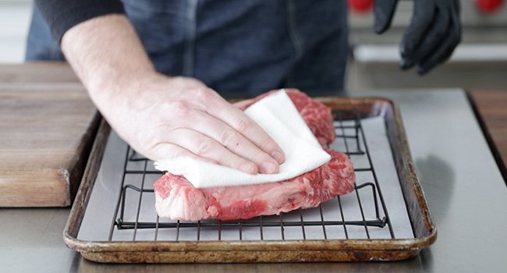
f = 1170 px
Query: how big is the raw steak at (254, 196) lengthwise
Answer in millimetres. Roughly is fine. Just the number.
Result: 183
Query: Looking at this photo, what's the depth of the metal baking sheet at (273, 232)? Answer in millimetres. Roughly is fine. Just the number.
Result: 1061
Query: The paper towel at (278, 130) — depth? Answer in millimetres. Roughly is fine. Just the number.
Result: 1147
